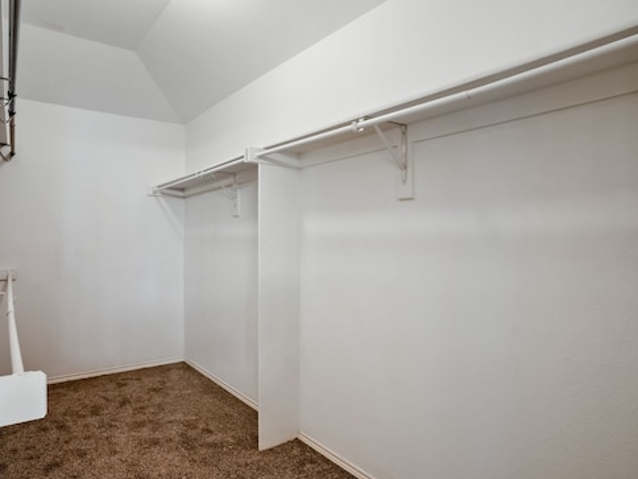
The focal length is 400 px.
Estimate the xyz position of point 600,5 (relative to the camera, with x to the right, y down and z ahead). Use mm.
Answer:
(887, -740, 1332)

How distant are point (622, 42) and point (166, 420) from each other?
3.15 m

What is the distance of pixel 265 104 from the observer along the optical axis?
2898mm

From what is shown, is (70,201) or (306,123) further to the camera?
(70,201)

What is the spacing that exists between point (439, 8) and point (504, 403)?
1.66 meters

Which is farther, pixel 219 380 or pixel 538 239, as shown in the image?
pixel 219 380

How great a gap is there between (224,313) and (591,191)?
286 centimetres

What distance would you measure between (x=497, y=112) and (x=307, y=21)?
1297mm

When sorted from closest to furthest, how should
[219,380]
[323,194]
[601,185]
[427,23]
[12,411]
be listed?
[12,411] → [601,185] → [427,23] → [323,194] → [219,380]

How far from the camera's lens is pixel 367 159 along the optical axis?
2.18 metres

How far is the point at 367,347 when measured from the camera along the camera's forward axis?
2.17 meters

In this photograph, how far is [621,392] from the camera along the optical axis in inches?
52.4

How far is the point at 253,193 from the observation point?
313 centimetres

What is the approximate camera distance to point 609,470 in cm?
135

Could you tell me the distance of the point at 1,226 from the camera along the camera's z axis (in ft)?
10.8

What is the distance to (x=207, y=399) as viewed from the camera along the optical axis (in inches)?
127

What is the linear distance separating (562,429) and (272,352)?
5.04ft

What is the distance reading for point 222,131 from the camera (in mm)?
3502

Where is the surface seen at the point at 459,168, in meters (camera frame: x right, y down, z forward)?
(0.60, -0.31, 1.77)

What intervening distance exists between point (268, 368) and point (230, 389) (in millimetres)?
1144

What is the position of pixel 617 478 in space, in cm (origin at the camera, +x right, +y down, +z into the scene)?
(95, 76, 133)

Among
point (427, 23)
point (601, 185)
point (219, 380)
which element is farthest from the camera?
point (219, 380)

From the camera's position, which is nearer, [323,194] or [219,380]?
[323,194]
